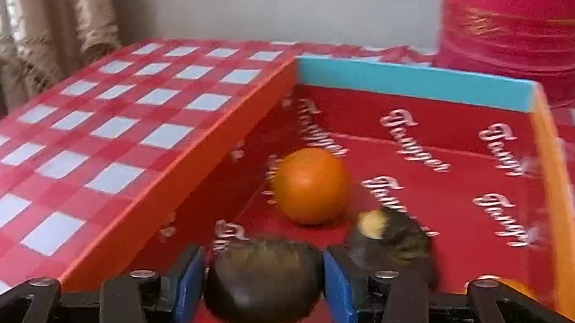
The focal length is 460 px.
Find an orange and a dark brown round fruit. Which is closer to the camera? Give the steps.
Orange: at (310, 184), depth ~ 22.7 cm
Dark brown round fruit: at (262, 283), depth ~ 12.5 cm
Compare the depths: 12.5 < 22.7
Closer: dark brown round fruit
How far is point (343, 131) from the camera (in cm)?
32.1
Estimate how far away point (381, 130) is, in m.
0.31
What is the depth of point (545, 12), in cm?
30.3
